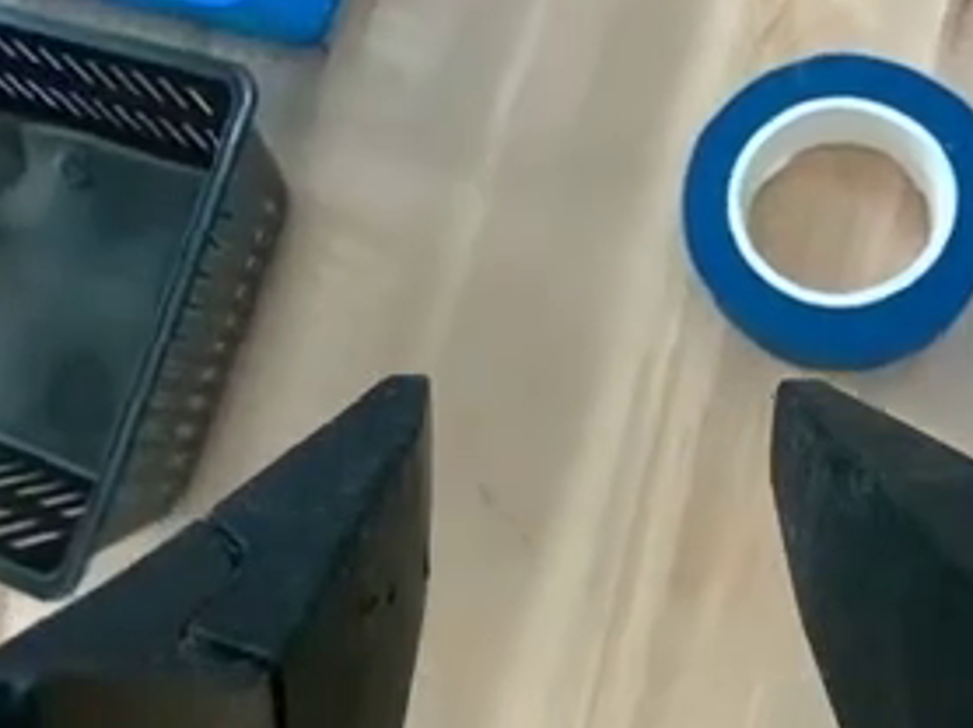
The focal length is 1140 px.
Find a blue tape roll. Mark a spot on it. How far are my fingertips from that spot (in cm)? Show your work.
Where the fingertips would meet: pixel (607, 454), depth ≈ 11.0 cm
Blue tape roll: pixel (838, 99), depth ≈ 22.9 cm
Forward = object depth - fingertip depth = 22.9 - 11.0 = 11.9 cm
Right of the fingertips ≈ 5.8 cm
Down from the fingertips ≈ -5.1 cm
Distance = sqrt(forward^2 + right^2 + down^2) = sqrt(11.9^2 + 5.8^2 + (-5.1)^2) = 14.2 cm
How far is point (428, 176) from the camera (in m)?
0.28
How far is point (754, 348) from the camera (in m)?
0.25
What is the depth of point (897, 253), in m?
0.24
